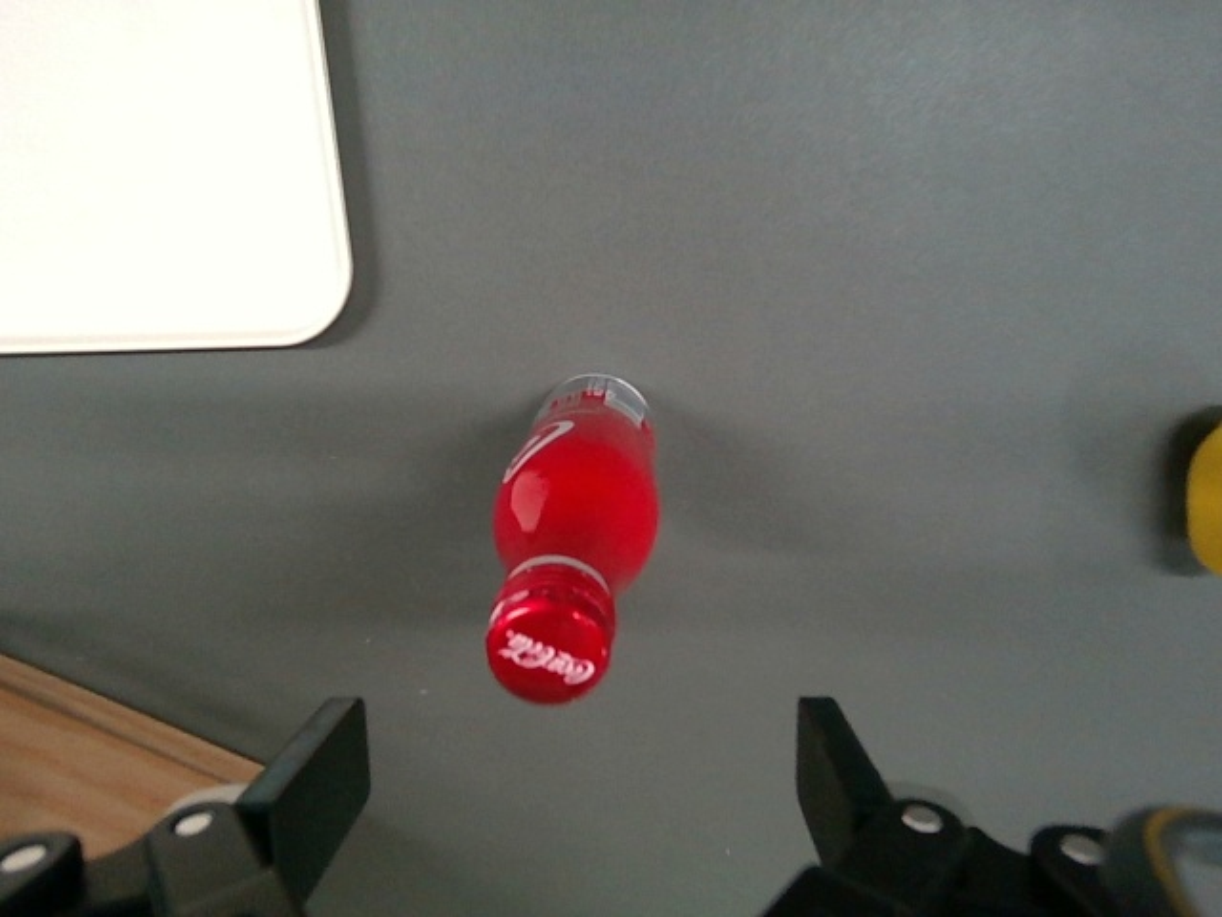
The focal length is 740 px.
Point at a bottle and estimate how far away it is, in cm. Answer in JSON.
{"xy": [575, 511], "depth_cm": 19.8}
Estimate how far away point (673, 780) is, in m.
0.39
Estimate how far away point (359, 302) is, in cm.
31.3
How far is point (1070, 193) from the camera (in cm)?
30.0
